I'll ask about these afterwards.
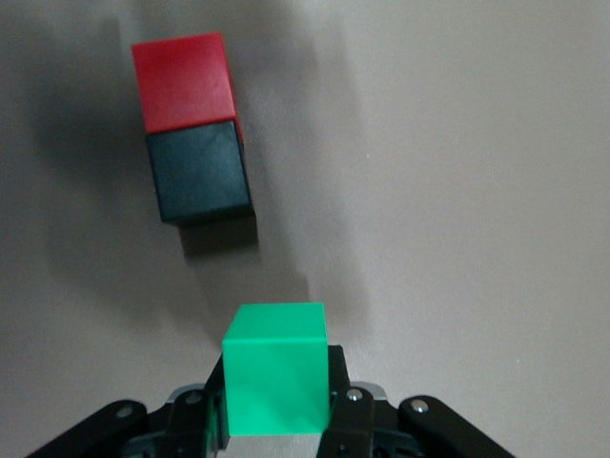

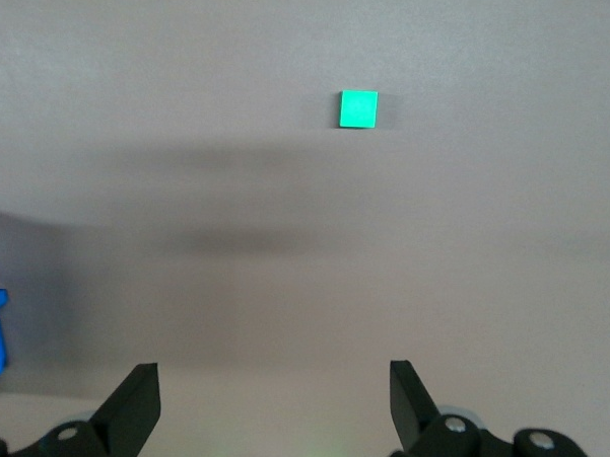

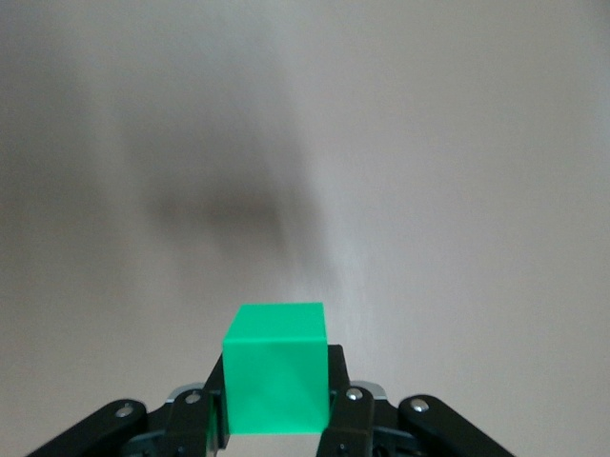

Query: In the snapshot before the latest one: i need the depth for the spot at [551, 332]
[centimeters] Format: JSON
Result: {"estimate_cm": 49.7}
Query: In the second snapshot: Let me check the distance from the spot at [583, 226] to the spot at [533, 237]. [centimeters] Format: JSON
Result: {"estimate_cm": 5.7}
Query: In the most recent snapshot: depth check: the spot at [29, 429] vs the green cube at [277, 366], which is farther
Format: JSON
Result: {"estimate": "spot at [29, 429]"}
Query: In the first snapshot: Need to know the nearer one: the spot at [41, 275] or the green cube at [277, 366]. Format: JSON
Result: {"estimate": "green cube at [277, 366]"}
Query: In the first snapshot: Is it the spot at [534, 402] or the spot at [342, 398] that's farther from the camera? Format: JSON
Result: {"estimate": "spot at [534, 402]"}
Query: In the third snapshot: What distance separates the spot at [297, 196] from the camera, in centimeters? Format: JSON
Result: {"estimate_cm": 29.2}
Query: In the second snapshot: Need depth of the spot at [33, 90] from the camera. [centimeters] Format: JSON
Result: {"estimate_cm": 43.5}
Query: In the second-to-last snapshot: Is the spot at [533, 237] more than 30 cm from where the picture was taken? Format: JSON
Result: {"estimate": true}
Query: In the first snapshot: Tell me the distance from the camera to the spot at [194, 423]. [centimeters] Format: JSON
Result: {"estimate_cm": 10.0}
